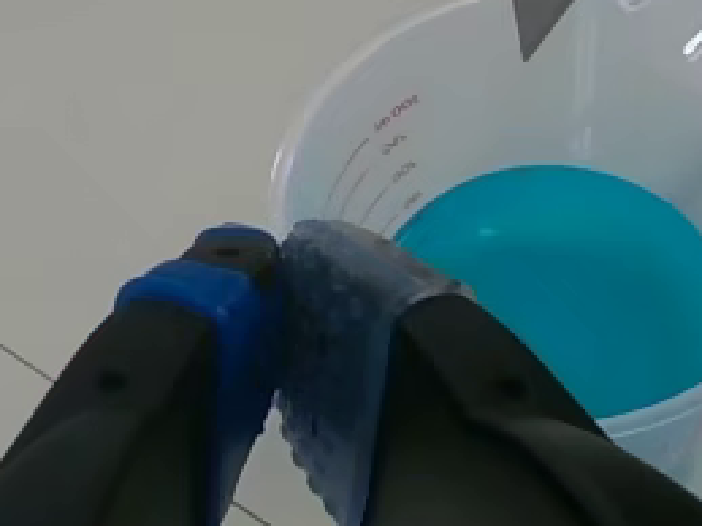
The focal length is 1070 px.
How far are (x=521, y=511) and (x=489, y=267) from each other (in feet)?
0.620

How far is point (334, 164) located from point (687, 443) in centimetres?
10.0

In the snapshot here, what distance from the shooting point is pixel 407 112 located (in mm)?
231

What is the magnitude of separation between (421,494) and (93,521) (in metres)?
0.033

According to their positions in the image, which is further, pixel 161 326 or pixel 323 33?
pixel 323 33

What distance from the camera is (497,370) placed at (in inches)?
3.42

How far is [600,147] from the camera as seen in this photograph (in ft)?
0.806

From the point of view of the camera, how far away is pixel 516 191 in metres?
0.259

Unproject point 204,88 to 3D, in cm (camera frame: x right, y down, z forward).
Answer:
(-4.5, -5.3, 32.1)

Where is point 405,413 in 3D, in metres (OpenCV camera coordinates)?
(0.004, 0.013, 0.092)

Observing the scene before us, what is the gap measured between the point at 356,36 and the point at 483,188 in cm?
8.2

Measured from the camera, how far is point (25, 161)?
32.3 centimetres

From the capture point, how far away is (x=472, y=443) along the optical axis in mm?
81

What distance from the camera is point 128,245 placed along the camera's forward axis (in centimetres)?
30.3

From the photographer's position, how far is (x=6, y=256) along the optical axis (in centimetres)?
30.9

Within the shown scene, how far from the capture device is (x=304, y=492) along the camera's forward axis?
26.4 centimetres

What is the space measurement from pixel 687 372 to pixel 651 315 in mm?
16

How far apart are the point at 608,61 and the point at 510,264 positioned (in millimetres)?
58

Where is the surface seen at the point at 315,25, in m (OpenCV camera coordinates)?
(-0.011, -0.072, 0.323)
